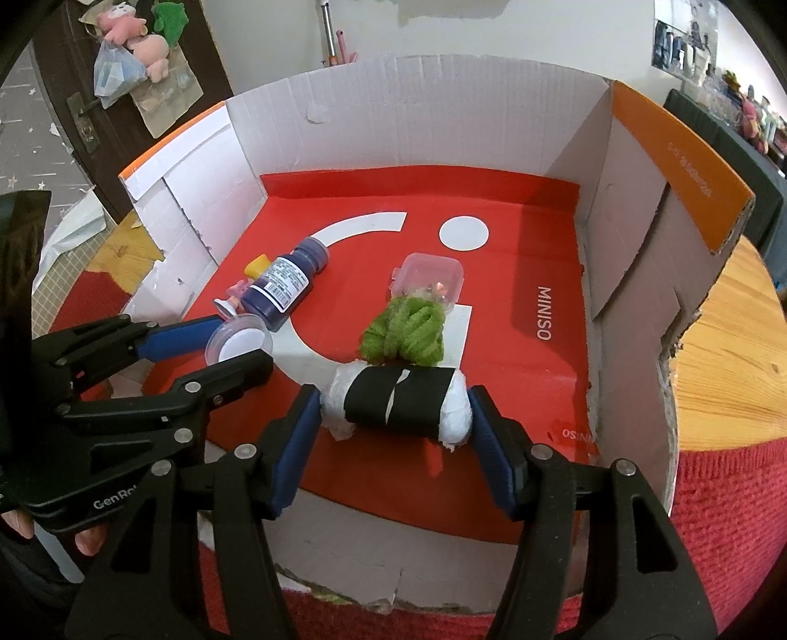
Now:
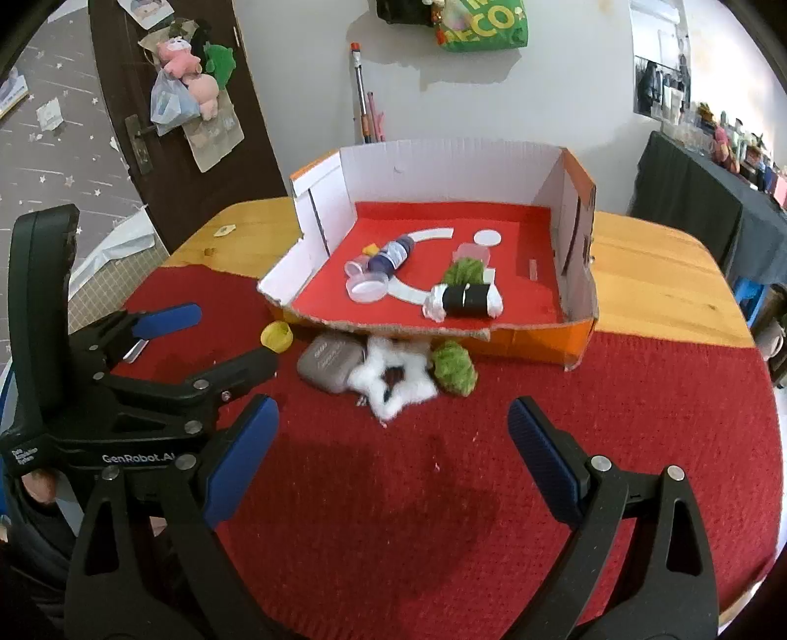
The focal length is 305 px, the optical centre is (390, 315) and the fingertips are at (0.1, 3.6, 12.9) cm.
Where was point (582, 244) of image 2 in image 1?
[663, 306]
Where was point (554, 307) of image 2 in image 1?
[575, 421]
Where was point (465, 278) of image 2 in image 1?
[402, 351]
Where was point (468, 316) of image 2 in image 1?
[400, 434]
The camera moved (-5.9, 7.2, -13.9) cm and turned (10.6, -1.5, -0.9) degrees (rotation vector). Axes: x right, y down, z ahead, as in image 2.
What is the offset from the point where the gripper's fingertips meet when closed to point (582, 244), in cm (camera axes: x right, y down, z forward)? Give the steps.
In image 1: (663, 306)
Lens distortion: too large to triangulate
Estimated depth ≈ 21.6 cm
Right of the camera ≈ 16.2 cm
Down from the camera ≈ -5.9 cm
Offset = (right, down, depth) - fingertips = (16.2, -5.9, 21.6) - (0.1, 3.6, 12.9) = (16.1, -9.5, 8.7) cm
Is that point where the fingertips would close? no
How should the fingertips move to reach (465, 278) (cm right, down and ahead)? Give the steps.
In image 1: (402, 351)
Lens distortion: small
Corrected for the turn = (402, 351) rotated by (-10.6, 1.5, 0.9) degrees = (410, 411)
Shift in y = 411 - 278 = 133 px
Pixels from centre = 411 - 315 = 96 px
Depth = (focal length × move down - pixels from centre × move ahead) / shift = (305 × 7.2 - 96 × (-13.9)) / 133 = (2196 - (-1334.4)) / 133 = 3530.4 / 133 = 26.5 cm
Right of the camera ≈ 6.7 cm
Down from the camera ≈ -3.2 cm
Offset = (right, down, depth) - fingertips = (6.7, -3.2, 26.5) - (0.1, 3.6, 12.9) = (6.6, -6.8, 13.6) cm
Is that point where the fingertips would close? no
